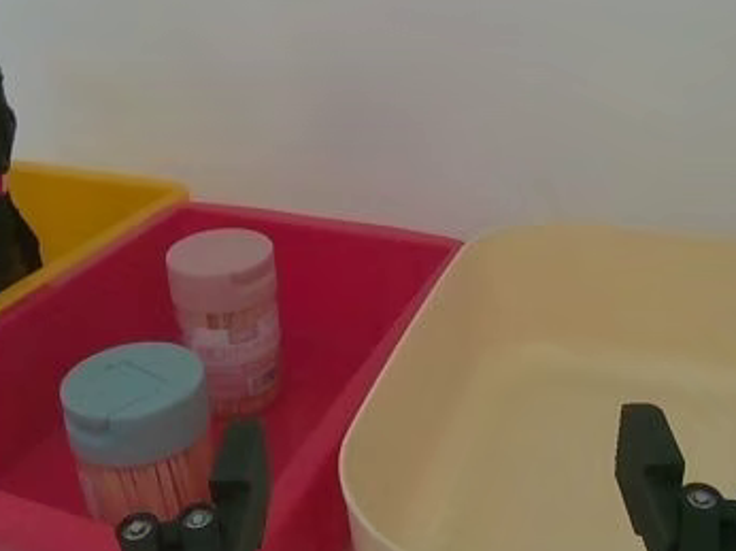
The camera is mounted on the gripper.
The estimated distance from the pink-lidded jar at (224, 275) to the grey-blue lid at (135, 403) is 9.8 cm.
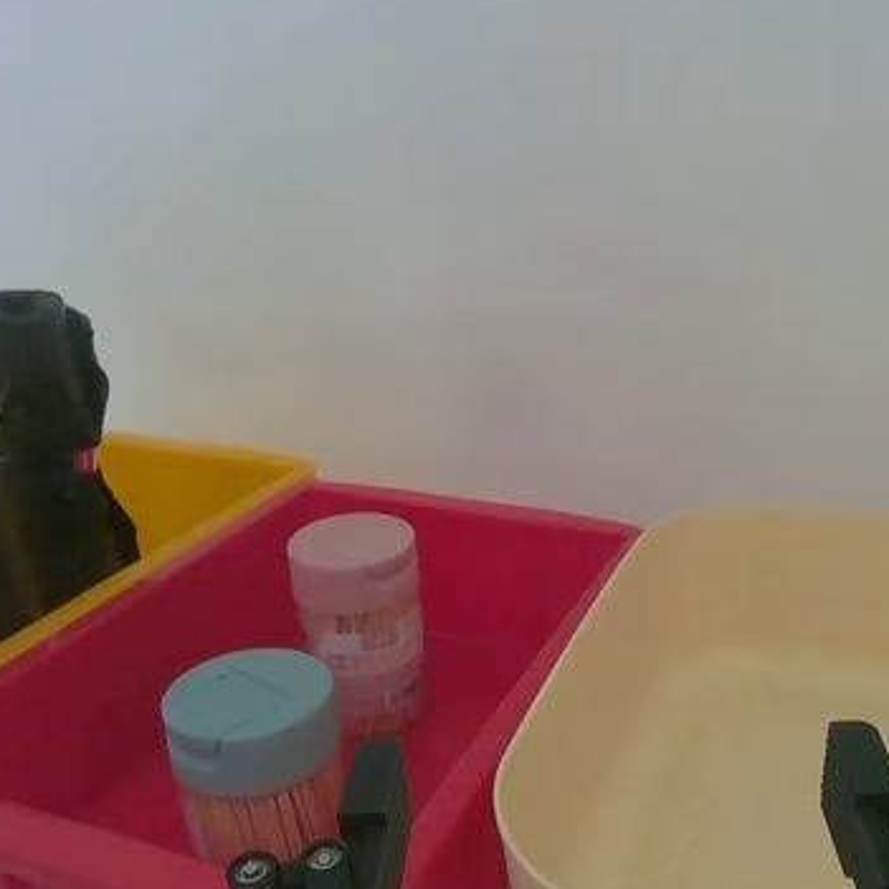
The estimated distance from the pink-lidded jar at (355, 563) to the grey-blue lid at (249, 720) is 10.1 cm.
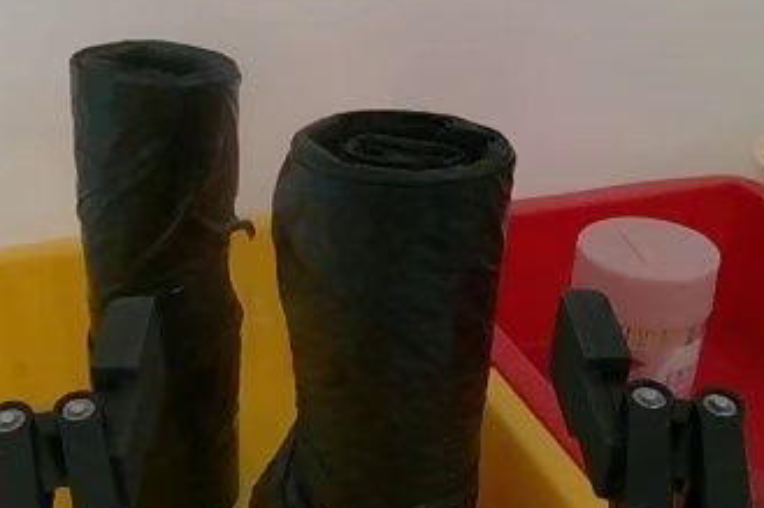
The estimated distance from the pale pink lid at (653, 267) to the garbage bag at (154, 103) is 19.3 cm.
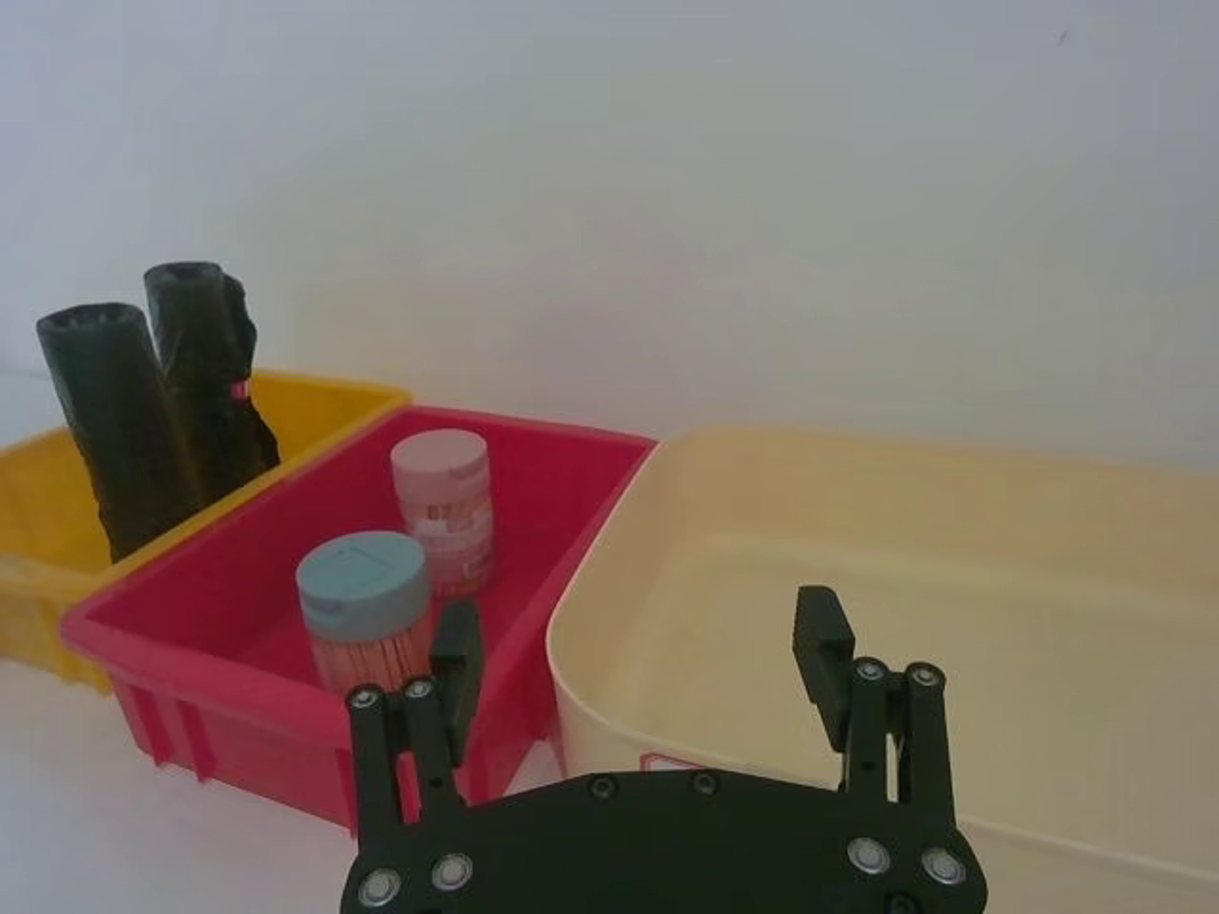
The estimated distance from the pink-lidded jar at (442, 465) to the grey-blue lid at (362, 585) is 10.3 cm.
